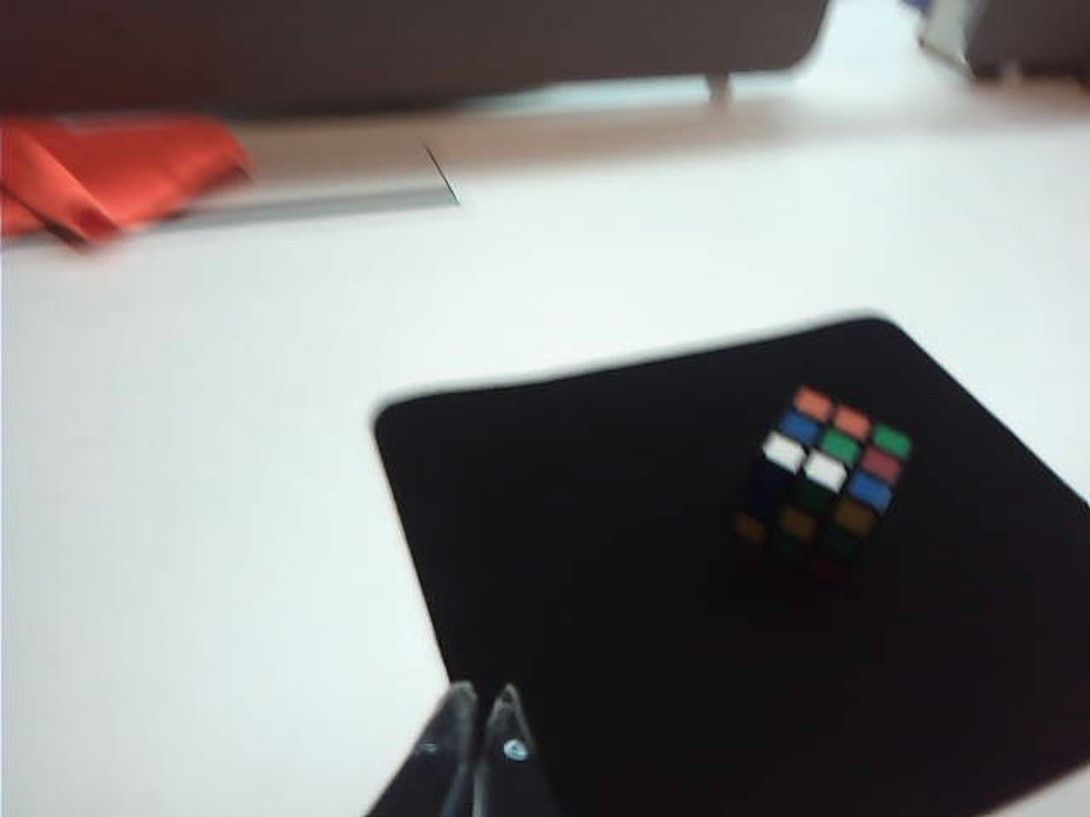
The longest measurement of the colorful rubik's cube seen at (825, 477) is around 3 inches.
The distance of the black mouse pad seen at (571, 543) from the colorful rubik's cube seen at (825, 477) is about 5 inches.
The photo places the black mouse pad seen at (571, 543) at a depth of 15 inches.
